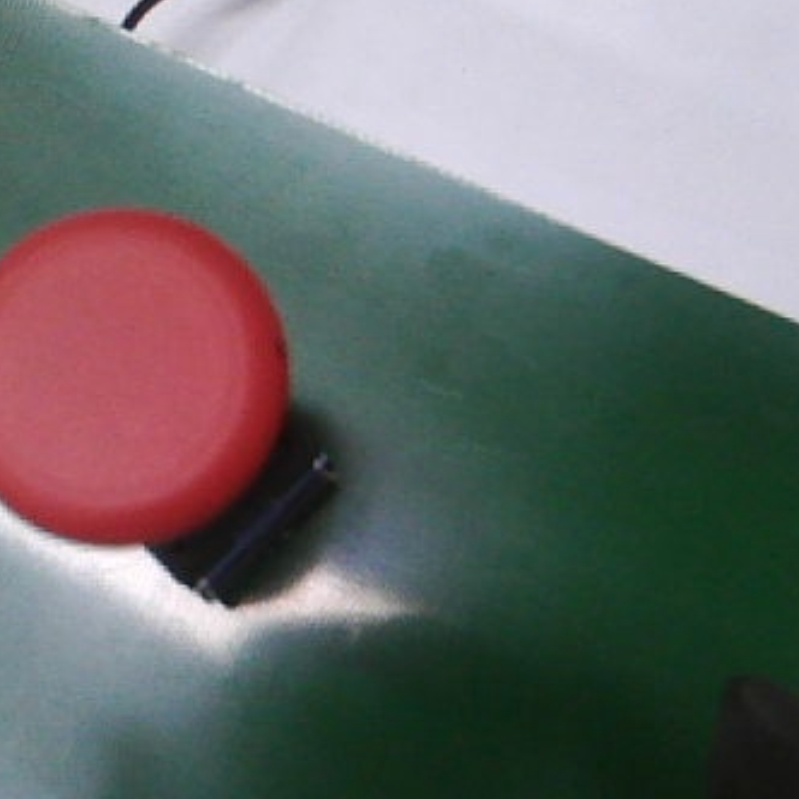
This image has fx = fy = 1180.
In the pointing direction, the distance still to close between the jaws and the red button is 22mm.
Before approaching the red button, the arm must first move 22mm to the left and 37mm up.
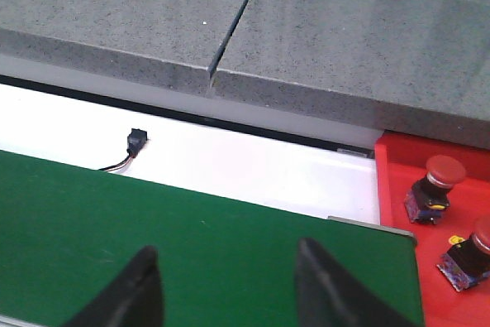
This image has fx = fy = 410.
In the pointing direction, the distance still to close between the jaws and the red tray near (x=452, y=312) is 216mm.
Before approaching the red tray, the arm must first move 211mm to the right and 197mm down.
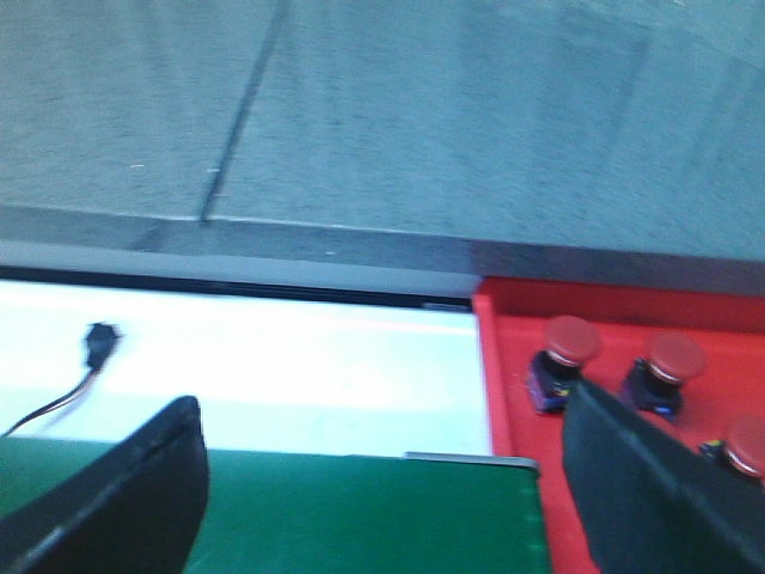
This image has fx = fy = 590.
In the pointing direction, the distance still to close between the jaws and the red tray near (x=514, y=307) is 361mm.
